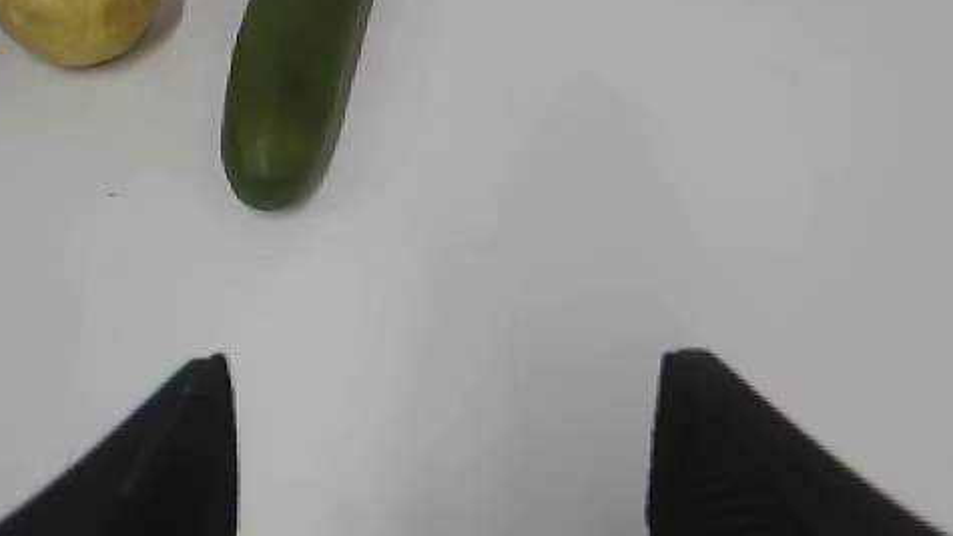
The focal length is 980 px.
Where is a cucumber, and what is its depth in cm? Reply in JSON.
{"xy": [295, 55], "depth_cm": 40.9}
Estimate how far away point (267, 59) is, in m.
0.404
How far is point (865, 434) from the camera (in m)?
0.358
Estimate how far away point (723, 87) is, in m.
0.449
